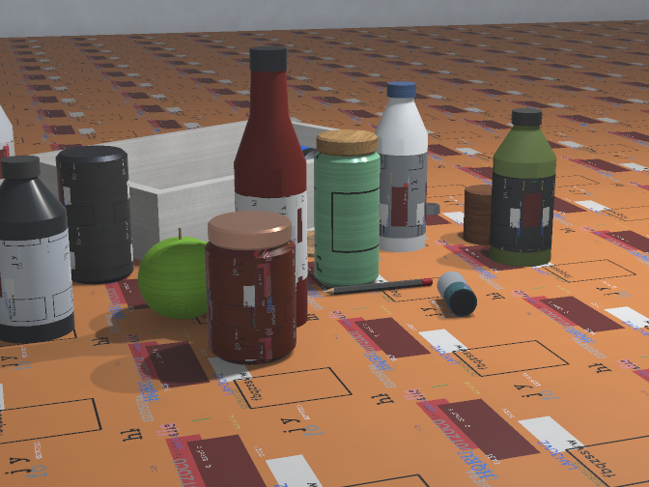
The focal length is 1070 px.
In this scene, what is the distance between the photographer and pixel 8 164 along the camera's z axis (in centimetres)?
85.2

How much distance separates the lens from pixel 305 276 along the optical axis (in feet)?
2.970

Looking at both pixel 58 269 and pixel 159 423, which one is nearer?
pixel 159 423

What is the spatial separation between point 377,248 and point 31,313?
32.1 cm

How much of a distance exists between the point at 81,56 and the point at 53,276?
210.7cm

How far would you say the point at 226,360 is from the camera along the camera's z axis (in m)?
0.832

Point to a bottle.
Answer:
[522, 194]

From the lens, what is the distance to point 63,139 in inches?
67.94

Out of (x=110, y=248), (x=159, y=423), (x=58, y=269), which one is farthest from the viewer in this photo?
(x=110, y=248)

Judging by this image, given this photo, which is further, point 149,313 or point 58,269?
point 149,313

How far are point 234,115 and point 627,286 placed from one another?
1080 mm

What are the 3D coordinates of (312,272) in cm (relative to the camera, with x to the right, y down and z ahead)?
(-1.2, 2.8, 105.3)

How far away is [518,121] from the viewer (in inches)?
41.16

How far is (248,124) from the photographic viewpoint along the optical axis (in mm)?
870

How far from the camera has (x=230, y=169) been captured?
143.3 centimetres

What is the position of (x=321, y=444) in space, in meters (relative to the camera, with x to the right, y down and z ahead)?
(-0.002, 0.131, 0.700)

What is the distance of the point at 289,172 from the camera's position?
0.864 meters

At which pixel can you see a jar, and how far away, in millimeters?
(250, 287), 804 millimeters

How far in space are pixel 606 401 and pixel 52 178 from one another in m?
0.680
